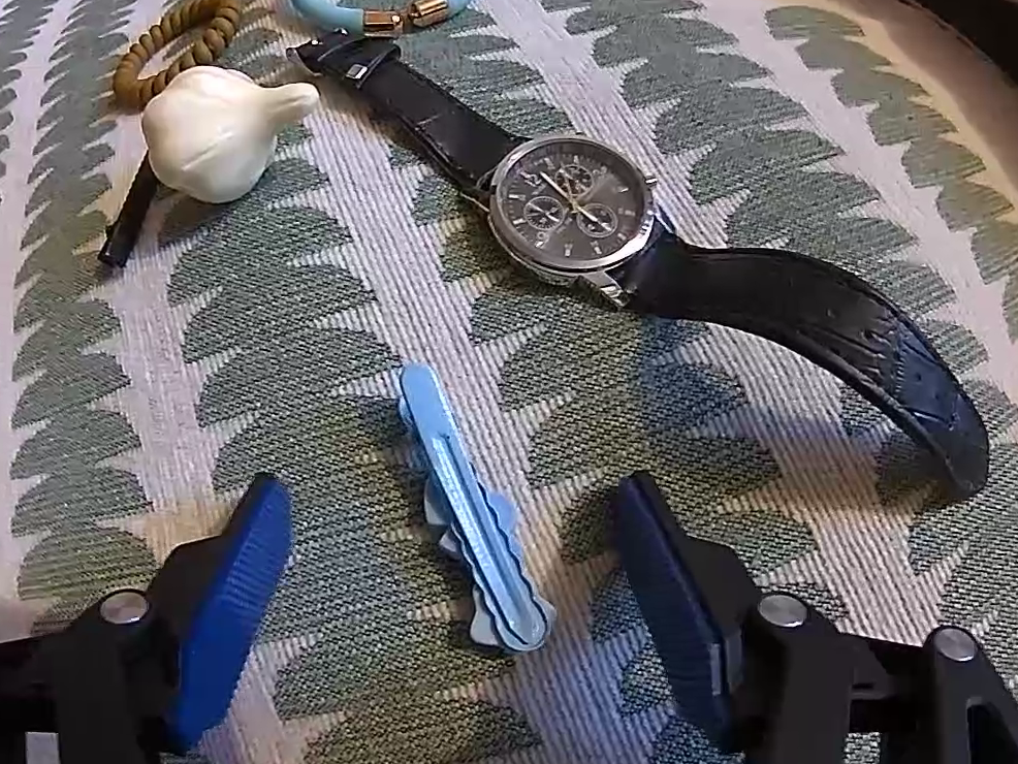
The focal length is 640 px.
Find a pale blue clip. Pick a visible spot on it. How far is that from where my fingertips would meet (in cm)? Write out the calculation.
Where the fingertips would meet: at (456, 500), depth ≈ 12.9 cm
Pale blue clip: at (475, 519), depth ≈ 11.4 cm
Ahead = object depth - fingertip depth = 11.4 - 12.9 = -1.5 cm
Right of the fingertips ≈ 0.3 cm
Down from the fingertips ≈ -0.1 cm
Straight-line distance = √(ahead² + right² + down²) = √((-1.5)² + 0.3² + (-0.1)²) = 1.5 cm
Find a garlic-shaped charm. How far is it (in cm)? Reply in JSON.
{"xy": [212, 128], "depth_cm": 13.0}
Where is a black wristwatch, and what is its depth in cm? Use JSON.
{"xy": [573, 212], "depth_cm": 13.9}
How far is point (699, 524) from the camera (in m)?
0.111
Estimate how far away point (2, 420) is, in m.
0.147
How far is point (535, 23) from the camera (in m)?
0.175
